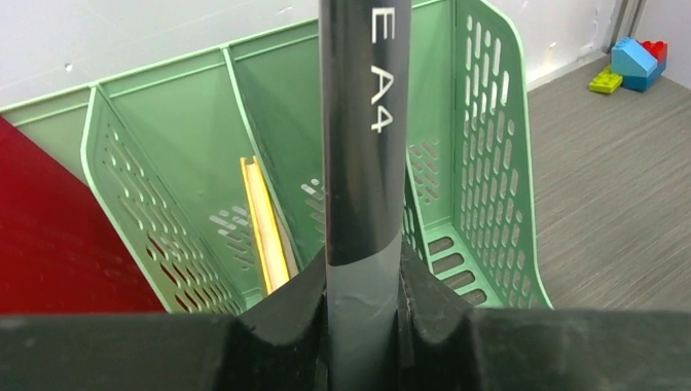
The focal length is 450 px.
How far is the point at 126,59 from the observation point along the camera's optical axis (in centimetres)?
40.9

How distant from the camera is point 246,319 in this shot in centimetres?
8.0

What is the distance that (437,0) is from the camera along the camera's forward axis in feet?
0.980

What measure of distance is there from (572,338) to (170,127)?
289 millimetres

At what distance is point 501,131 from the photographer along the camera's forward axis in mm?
296

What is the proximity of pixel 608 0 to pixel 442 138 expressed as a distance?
462 millimetres

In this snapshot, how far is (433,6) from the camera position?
11.91 inches

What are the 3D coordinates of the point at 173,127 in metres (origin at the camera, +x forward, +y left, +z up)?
(0.287, 0.108, 0.043)

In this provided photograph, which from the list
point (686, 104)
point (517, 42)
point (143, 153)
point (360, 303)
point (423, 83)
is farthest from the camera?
point (686, 104)

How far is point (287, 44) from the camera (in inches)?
10.86

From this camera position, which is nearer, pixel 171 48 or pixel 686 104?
pixel 171 48

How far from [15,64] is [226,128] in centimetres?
21.9

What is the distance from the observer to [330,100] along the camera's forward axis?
66 millimetres

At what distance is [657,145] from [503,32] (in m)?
0.400

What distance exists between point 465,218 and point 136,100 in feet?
0.994

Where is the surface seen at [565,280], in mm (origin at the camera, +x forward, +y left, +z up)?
(428, -219, -85)

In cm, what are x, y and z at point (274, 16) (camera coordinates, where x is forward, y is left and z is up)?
(44.0, 7.0, 17.6)

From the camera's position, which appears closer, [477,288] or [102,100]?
[102,100]

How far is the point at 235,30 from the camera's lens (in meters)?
0.434

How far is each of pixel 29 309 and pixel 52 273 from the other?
0.025m

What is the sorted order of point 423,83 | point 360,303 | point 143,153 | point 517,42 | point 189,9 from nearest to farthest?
1. point 360,303
2. point 517,42
3. point 143,153
4. point 423,83
5. point 189,9

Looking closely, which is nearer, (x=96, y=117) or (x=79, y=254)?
(x=96, y=117)

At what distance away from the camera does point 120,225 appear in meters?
0.251
